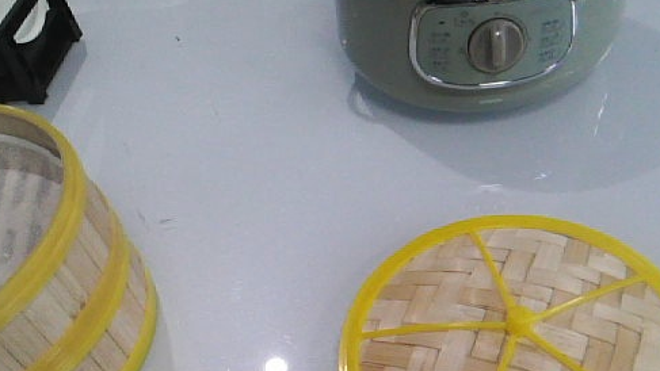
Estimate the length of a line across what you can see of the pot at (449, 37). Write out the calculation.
Physical size ≈ 21.9 cm
Opposite edges: (340, 37), (613, 37)
Size in the image = 613 - 340 = 273 px
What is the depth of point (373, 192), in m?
0.528
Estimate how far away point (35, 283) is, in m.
0.347
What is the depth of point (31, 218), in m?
0.418
